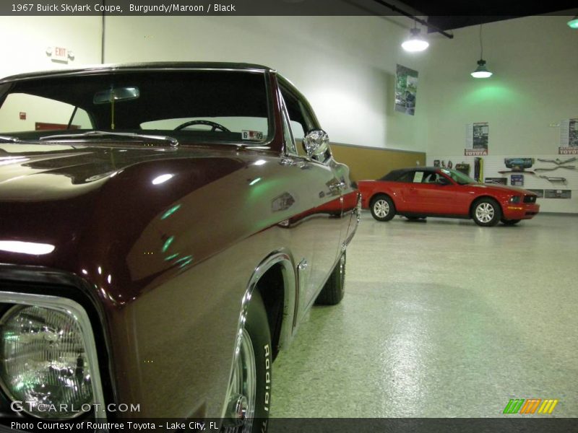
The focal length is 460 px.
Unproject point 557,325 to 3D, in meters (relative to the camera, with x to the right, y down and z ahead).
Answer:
(1.61, 0.65, 2.76)

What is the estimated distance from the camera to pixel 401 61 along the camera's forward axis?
45.0ft

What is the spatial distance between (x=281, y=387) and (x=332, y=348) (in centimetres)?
52

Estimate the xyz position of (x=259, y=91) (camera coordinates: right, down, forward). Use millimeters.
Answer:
(-118, -505, 1853)

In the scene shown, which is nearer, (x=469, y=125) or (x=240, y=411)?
(x=240, y=411)

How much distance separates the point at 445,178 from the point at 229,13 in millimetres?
5202

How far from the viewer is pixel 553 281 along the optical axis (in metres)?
3.98

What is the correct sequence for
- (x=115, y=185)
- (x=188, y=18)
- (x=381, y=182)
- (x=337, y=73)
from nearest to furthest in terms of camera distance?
1. (x=115, y=185)
2. (x=188, y=18)
3. (x=381, y=182)
4. (x=337, y=73)

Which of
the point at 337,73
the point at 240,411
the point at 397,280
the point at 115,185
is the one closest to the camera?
the point at 115,185

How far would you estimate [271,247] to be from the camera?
114 cm

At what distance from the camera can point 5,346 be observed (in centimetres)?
73

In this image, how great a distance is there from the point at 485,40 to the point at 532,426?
1441 centimetres

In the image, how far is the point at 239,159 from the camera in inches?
48.8

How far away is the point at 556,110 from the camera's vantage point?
12.8m

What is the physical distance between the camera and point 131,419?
0.66m

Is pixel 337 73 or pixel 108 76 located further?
pixel 337 73

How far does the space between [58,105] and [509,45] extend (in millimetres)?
14255

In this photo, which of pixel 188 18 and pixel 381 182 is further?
pixel 381 182

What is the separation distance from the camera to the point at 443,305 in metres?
3.16

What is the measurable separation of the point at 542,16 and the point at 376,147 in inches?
234

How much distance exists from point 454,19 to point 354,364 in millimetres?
14102

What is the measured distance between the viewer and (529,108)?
13141mm

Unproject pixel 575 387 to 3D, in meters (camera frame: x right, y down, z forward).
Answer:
(1.20, 0.72, 1.93)
